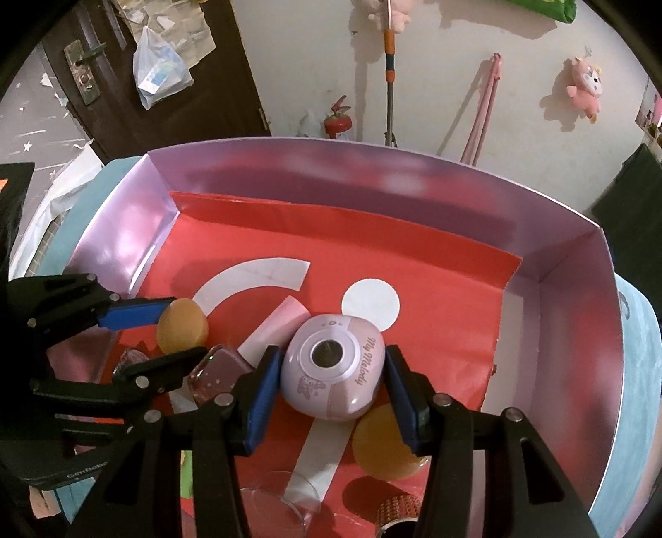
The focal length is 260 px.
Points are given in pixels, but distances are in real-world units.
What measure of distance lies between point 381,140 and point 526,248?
1.161 meters

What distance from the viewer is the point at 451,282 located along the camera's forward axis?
134mm

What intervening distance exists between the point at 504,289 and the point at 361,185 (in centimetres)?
10.9

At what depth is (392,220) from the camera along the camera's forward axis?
12.7cm

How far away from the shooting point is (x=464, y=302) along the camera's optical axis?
12.9cm

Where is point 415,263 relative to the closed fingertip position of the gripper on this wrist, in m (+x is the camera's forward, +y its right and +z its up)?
(0.012, 0.047, 0.050)

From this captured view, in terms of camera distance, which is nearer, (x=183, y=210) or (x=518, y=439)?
(x=518, y=439)

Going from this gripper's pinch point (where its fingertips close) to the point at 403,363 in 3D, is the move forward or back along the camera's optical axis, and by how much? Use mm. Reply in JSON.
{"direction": "back", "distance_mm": 29}

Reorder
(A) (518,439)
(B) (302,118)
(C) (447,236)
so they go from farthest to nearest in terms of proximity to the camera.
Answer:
(B) (302,118), (C) (447,236), (A) (518,439)

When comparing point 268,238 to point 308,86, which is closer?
point 268,238

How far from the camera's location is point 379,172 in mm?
113

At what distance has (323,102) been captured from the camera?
953 mm

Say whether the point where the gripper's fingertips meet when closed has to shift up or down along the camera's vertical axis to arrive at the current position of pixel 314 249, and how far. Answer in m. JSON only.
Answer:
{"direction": "up", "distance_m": 0.060}

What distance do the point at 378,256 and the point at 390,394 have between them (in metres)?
0.079

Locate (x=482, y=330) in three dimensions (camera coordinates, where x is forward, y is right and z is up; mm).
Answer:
(121, 83, -24)

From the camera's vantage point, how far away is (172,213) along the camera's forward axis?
19.1 centimetres

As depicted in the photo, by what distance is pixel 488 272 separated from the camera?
12.4 centimetres

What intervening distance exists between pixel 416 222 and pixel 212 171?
0.450 ft

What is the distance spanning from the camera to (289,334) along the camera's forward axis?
126 millimetres

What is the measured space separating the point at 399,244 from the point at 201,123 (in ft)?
3.530

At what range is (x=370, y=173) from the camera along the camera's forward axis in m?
0.115

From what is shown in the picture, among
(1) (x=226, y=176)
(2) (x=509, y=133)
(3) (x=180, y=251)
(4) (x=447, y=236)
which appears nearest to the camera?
(4) (x=447, y=236)

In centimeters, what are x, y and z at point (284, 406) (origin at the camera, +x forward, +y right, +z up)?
(12.3, -2.5, -6.4)

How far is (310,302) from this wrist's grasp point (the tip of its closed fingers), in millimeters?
35

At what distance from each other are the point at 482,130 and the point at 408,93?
0.334 metres

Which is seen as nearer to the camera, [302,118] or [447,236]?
[447,236]

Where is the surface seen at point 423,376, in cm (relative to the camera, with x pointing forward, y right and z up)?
(9.3, 3.7, -3.6)
